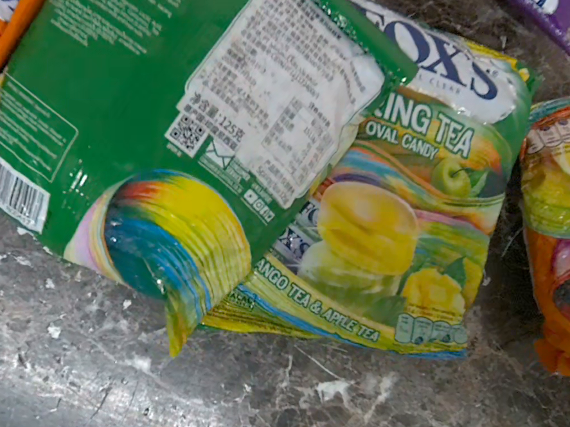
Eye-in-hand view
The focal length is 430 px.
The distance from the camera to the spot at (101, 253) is 5.6 in.
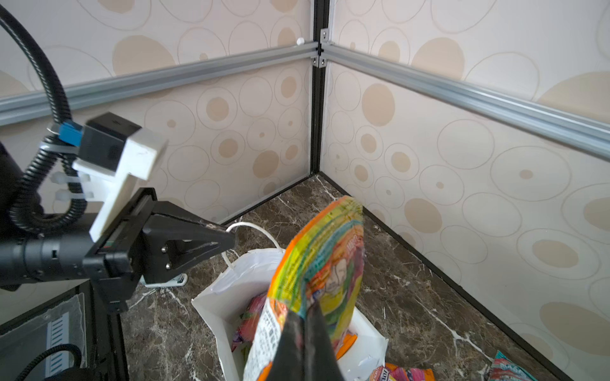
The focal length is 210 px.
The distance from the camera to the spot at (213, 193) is 26.9 in.
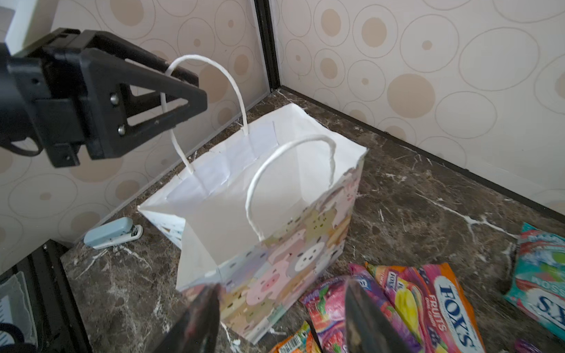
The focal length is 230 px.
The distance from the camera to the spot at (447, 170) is 20.4 in.
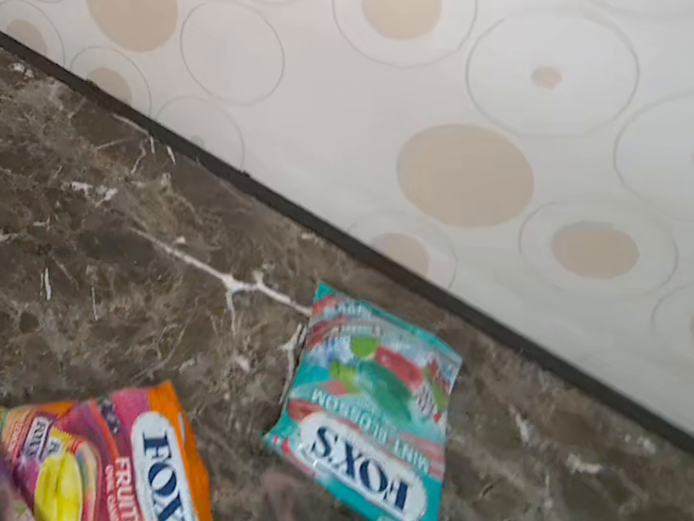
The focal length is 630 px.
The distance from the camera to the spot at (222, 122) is 24.7 in.
